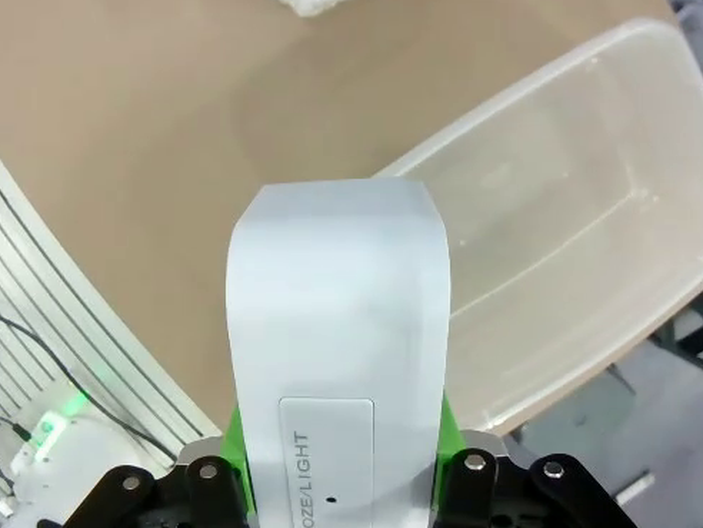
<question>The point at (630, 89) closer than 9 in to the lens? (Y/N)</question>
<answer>N.</answer>
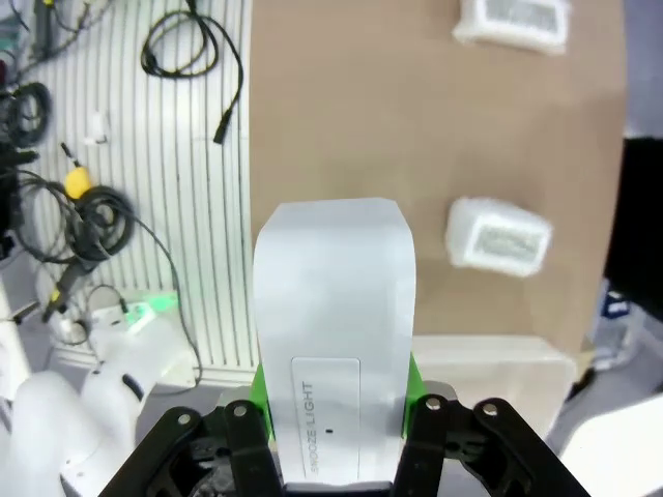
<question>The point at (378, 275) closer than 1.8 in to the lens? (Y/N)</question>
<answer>N.</answer>
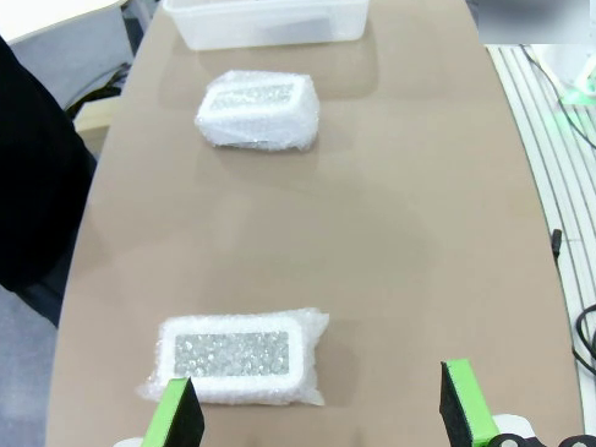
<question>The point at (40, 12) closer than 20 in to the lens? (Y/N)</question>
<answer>N.</answer>
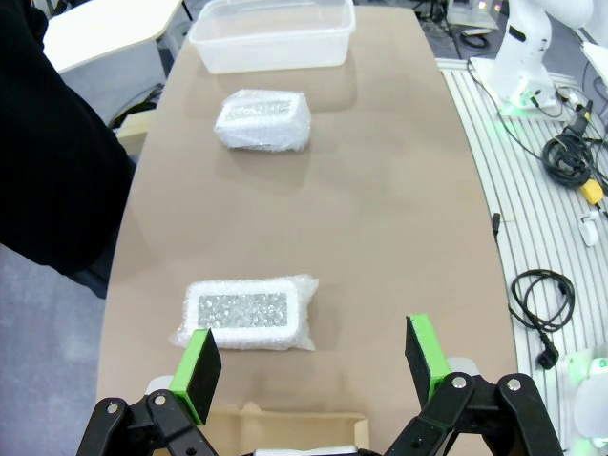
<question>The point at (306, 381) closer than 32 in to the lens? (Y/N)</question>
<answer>Y.</answer>
